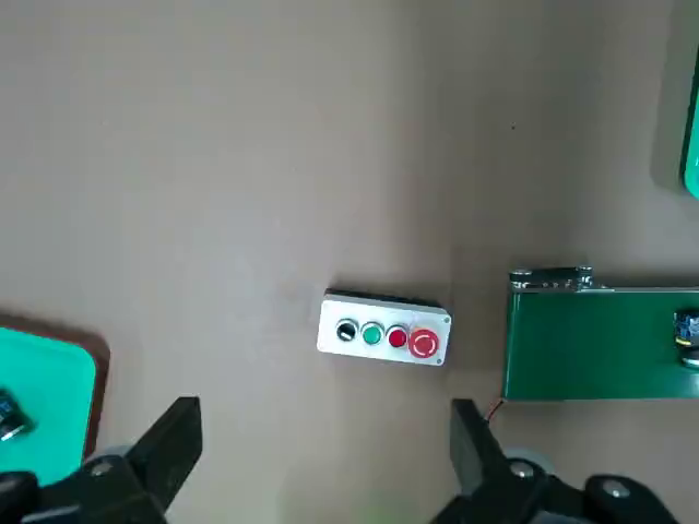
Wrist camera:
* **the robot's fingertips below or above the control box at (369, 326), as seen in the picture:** below
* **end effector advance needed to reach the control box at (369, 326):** 0.38 m
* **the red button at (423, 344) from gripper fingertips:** 0.40 m
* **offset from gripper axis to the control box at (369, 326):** right 0.03 m; down 0.07 m
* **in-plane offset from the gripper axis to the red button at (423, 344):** right 0.09 m; down 0.09 m
